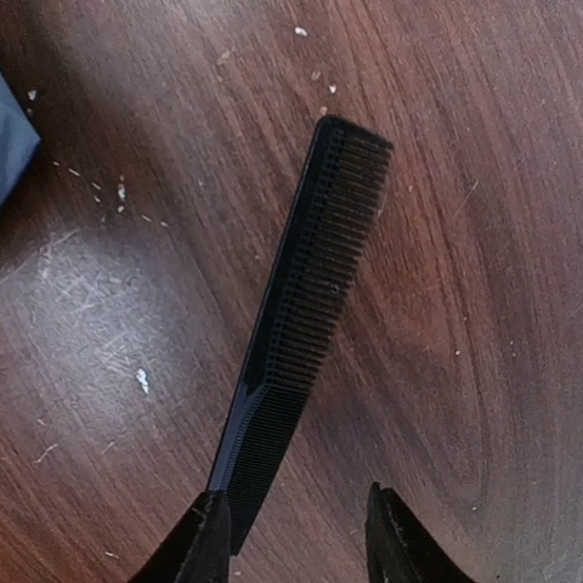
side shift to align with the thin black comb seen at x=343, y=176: Right by 14 millimeters.
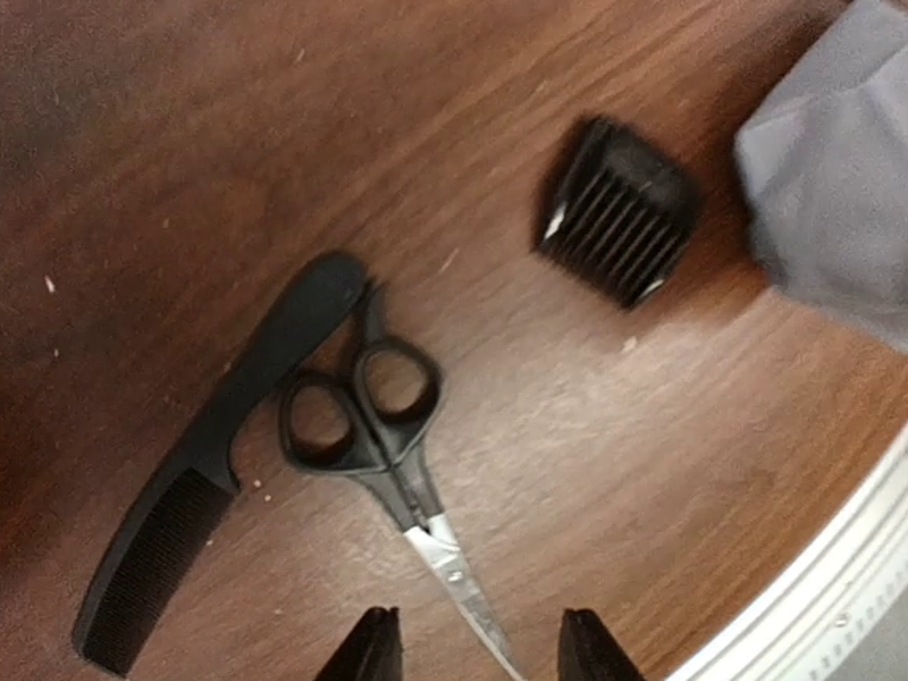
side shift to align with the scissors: Left by 32 millimeters.
